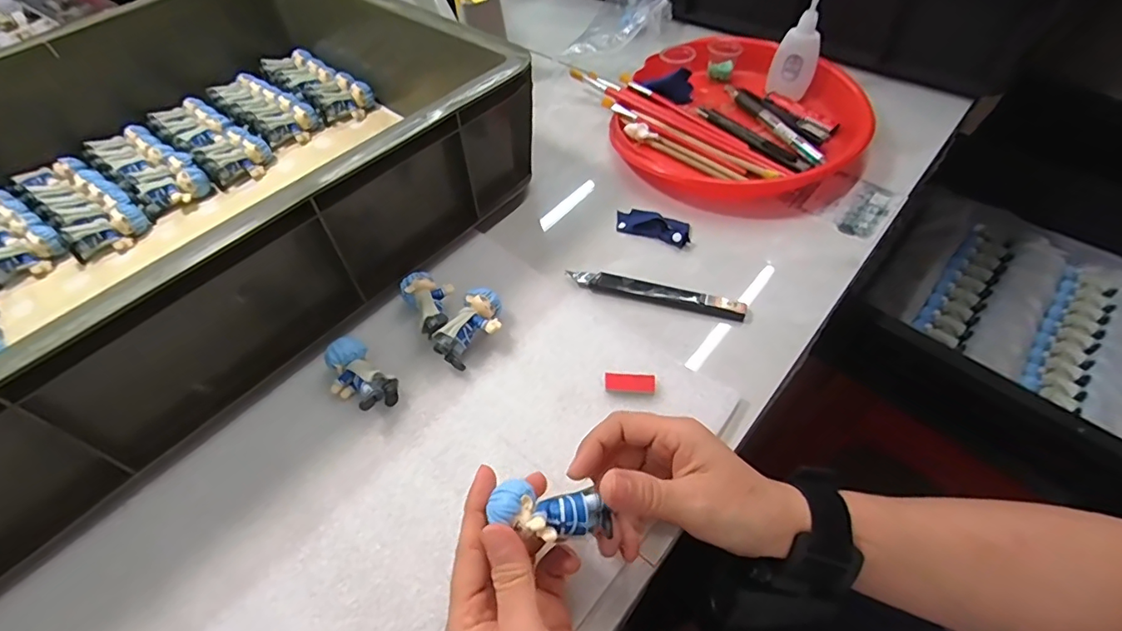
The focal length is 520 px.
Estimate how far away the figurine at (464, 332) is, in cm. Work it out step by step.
Opposite edges: (497, 295), (444, 358)
Real size parallel to the image plane ≈ 6.1 cm
Size in the image = sqrt((497 - 444)^2 + (358 - 295)^2) = 82 px
Depth = focal length * real size / size in the image = 520 * 6.1 / 82 = 38.7 cm
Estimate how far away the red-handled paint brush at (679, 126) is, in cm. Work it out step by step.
Opposite edges: (569, 69), (783, 177)
Real size parallel to the image plane ≈ 24.5 cm
Size in the image = sqrt((783 - 569)^2 + (177 - 69)^2) = 240 px
Depth = focal length * real size / size in the image = 520 * 24.5 / 240 = 53.1 cm
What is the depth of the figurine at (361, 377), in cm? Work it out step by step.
Opposite edges: (331, 343), (392, 406)
Real size parallel to the image plane ≈ 6.2 cm
Size in the image = sqrt((392 - 331)^2 + (406 - 343)^2) = 88 px
Depth = focal length * real size / size in the image = 520 * 6.2 / 88 = 36.6 cm
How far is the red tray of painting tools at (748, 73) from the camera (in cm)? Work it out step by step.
Opposite edges: (608, 127), (876, 127)
Real size parallel to the image plane ≈ 26.6 cm
Size in the image = 876 - 608 = 268 px
Depth = focal length * real size / size in the image = 520 * 26.6 / 268 = 51.6 cm
